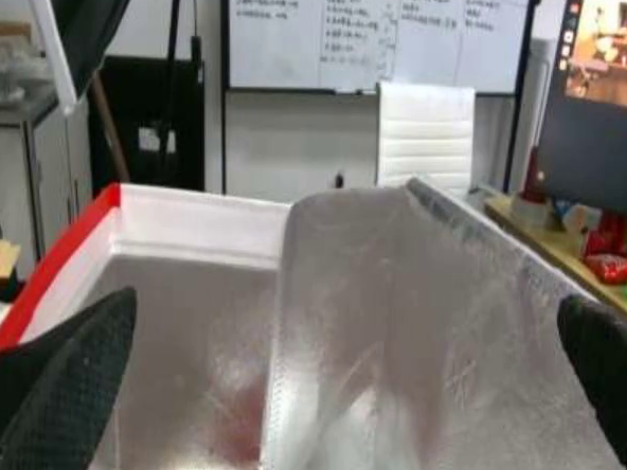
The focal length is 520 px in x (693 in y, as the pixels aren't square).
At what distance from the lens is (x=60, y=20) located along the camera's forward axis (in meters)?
1.02

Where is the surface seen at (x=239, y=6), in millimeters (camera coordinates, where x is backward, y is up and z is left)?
(-2274, 741, 323)

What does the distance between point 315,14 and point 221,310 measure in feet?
7.15

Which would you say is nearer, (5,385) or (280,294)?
(5,385)

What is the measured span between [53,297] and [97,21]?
0.97 metres

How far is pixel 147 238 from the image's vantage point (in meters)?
0.30

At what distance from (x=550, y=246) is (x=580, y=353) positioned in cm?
119.4

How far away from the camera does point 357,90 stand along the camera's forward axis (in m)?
2.51

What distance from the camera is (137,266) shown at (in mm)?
297

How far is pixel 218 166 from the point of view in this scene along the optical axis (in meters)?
2.65

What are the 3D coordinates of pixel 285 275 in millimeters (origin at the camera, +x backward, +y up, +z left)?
(-327, -20, 18)

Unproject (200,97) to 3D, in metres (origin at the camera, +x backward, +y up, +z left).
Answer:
(-2.498, 0.493, 0.547)

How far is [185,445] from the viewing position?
342 mm

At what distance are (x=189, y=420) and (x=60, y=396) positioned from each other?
0.868 feet

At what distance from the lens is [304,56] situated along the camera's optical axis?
2.40 meters

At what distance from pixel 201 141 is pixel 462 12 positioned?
4.386 ft

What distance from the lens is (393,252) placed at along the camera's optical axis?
0.34 meters

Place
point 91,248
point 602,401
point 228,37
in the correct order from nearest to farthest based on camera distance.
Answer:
1. point 602,401
2. point 91,248
3. point 228,37

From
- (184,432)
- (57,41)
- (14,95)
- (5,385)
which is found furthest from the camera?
(14,95)

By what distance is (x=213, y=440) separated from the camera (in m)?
0.35

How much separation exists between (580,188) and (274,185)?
1.82 meters

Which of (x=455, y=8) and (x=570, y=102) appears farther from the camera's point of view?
(x=455, y=8)

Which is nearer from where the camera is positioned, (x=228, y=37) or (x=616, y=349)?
(x=616, y=349)
